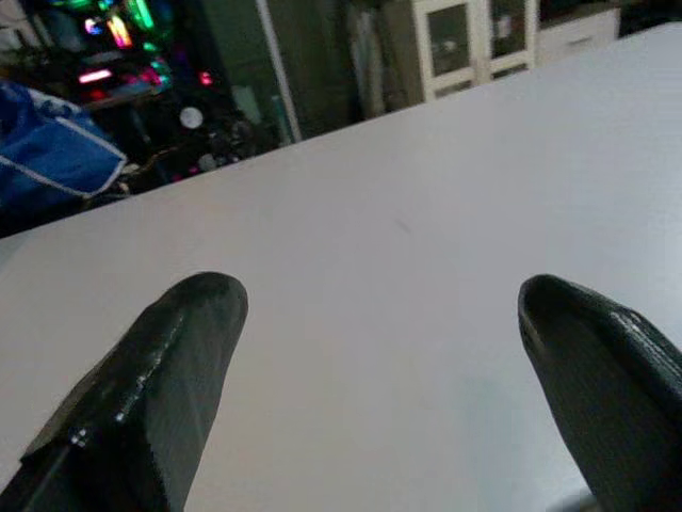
Tell me the distance from the viewpoint to point (557, 293). In centimetres, please. Just the number. 8.7
Tell me the distance from the viewpoint to point (552, 329). In centimetres, please. Just the number. 8.7
Tell me the distance from the viewpoint to point (43, 200). In centimetres, please. Just the number. 71.3
Tell me the distance from the viewpoint to point (197, 277). In centimetres, please. Just the number. 9.1
Tell me the distance from the viewpoint to point (187, 421). In centimetres, please. Just the number. 7.1
Tell me the distance from the viewpoint to point (95, 116). In centimetres, please. Just the number. 91.9
Please estimate how far point (79, 142) lies from point (43, 200). In centimetres, please. Just the number. 11.4
depth from camera for point (79, 142)
In centimetres, please. Just the number. 73.8
